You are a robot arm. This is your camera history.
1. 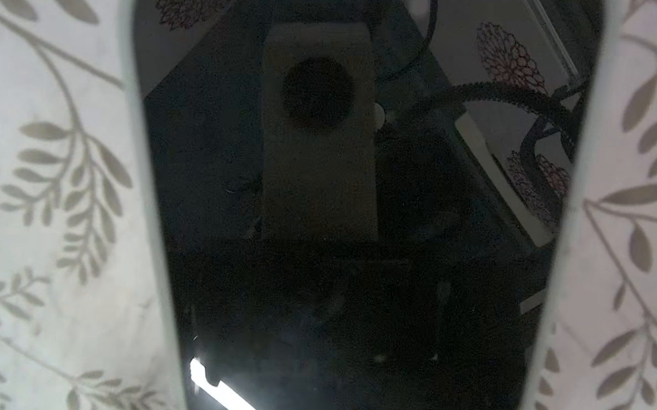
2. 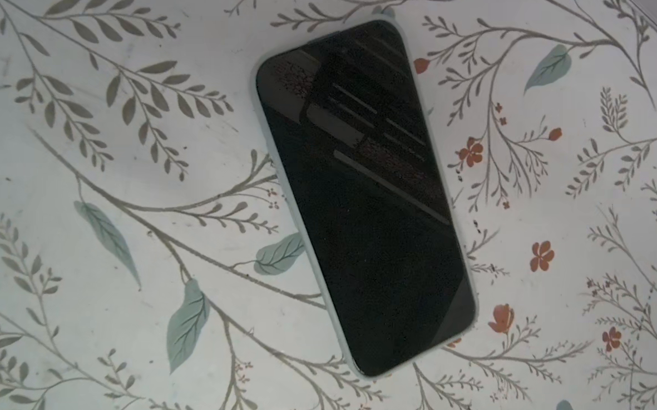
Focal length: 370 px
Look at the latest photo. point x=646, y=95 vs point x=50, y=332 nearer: point x=50, y=332
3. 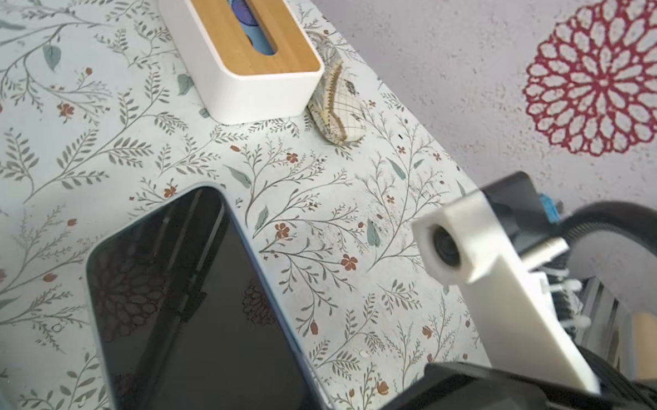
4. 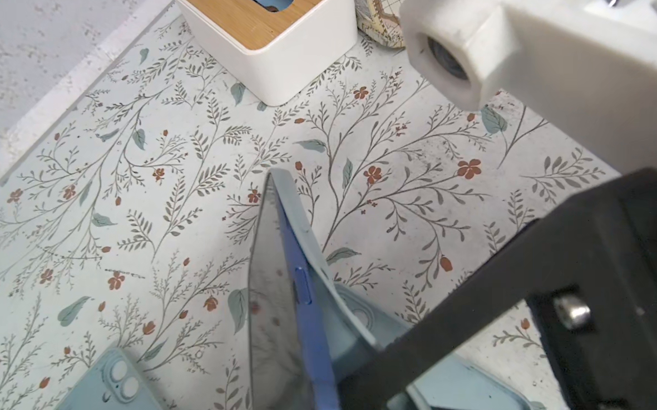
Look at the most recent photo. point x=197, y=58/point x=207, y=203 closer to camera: point x=207, y=203
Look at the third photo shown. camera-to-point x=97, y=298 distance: 17.0 centimeters
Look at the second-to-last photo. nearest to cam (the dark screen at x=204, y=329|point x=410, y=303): the dark screen at x=204, y=329
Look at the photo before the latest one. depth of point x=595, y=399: 12.7 centimeters
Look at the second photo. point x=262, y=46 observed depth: 17.3 centimeters
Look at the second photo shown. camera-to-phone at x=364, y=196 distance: 17.6 centimeters
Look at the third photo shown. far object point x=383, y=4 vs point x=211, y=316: point x=383, y=4
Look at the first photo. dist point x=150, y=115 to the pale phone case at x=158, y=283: 3.3 centimeters
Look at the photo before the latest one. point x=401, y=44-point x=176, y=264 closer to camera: point x=176, y=264
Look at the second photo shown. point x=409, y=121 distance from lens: 18.0 centimeters
